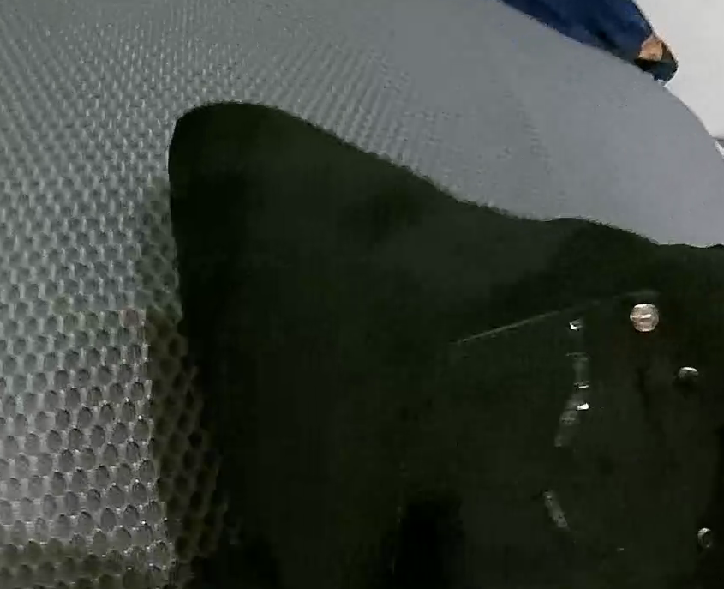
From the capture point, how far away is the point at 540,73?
1.134ft

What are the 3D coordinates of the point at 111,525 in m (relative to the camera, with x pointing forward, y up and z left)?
(0.109, -0.055, 0.062)

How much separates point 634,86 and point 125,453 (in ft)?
1.855

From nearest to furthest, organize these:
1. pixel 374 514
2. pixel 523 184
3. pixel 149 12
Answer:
pixel 374 514, pixel 149 12, pixel 523 184

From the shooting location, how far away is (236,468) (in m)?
0.115

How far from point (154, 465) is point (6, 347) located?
2.02 inches

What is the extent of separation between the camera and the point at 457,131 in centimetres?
25.0

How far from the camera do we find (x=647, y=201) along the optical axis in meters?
0.337

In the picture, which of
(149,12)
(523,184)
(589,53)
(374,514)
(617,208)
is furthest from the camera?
(589,53)

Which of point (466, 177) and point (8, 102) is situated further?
point (466, 177)

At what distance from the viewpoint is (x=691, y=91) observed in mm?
661

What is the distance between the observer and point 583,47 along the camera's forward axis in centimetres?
44.7

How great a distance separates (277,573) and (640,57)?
626 mm

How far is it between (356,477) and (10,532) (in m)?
0.087

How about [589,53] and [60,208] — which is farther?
[589,53]

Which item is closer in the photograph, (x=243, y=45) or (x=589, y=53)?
(x=243, y=45)

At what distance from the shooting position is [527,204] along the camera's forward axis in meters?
0.249

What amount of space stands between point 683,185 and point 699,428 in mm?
331

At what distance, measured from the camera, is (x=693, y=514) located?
144mm

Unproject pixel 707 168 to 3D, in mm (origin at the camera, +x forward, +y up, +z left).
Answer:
(491, 156, -385)

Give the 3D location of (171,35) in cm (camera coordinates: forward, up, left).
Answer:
(19.4, 11.2, 7.8)

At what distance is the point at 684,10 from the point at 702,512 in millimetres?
661

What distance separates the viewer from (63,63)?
0.536ft
